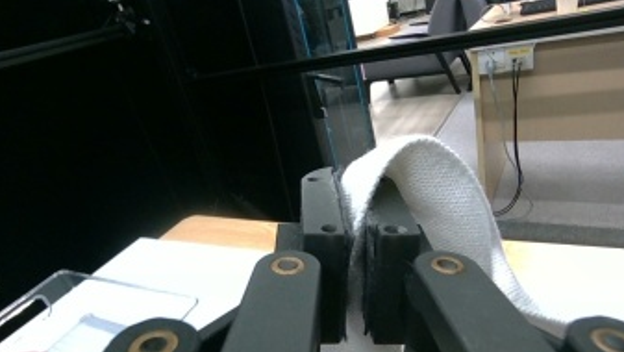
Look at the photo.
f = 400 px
Does the point at (586, 180) appear deeper in the image than the point at (89, 297)? Write 1 for yes and 0 for no.
1
Does the point at (450, 91) appear deeper in the image than the point at (224, 6)? Write 1 for yes and 0 for no.
1
Does the point at (269, 169) appear deeper in the image than the point at (386, 73)? Write 1 for yes and 0 for no.
0
